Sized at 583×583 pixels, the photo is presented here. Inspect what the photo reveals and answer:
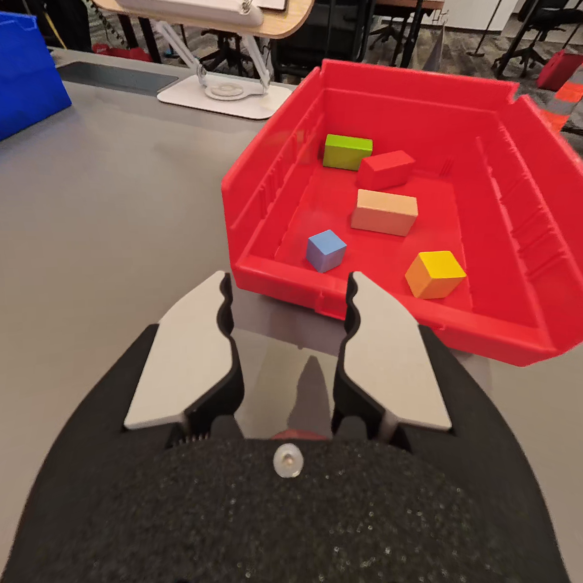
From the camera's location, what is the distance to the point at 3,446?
0.145 metres

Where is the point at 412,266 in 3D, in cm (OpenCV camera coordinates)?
(10.7, -2.2, 21.6)

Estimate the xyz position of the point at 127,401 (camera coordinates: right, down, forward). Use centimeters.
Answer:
(-4.3, 2.9, 6.4)

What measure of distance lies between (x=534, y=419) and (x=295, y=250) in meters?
0.222

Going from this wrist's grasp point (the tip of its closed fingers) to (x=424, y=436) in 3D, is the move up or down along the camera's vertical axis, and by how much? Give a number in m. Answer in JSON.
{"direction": "down", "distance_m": 0.044}

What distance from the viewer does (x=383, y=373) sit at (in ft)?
0.236

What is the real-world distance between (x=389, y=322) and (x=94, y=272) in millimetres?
253

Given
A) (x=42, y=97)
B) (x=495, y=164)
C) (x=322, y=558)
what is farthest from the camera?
(x=42, y=97)

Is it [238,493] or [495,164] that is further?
[495,164]

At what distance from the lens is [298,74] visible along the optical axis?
141.2 cm

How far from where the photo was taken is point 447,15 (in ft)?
12.893

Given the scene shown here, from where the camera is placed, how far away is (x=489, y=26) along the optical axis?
157.35 inches

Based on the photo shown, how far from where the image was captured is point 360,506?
0.142 feet

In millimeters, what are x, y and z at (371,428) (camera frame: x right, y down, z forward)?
(22, 38, 68)

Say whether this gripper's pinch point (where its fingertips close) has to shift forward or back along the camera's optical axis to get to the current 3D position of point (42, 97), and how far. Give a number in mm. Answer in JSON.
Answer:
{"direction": "forward", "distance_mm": 231}

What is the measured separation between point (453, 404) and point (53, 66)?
64.1 cm

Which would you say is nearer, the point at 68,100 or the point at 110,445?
the point at 110,445

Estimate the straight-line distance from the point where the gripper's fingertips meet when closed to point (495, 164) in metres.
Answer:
0.260

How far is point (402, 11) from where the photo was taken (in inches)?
60.53

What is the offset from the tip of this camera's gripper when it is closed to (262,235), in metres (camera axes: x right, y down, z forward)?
(-0.023, -0.036, 0.054)

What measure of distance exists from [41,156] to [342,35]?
1.629 metres

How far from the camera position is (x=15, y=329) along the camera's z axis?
187mm

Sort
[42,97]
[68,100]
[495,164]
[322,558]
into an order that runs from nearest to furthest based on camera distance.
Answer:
[322,558] < [495,164] < [42,97] < [68,100]

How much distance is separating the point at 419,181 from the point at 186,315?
355 millimetres

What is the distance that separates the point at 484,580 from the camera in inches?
1.43

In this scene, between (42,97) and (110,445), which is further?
(42,97)

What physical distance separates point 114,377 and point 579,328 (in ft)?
0.713
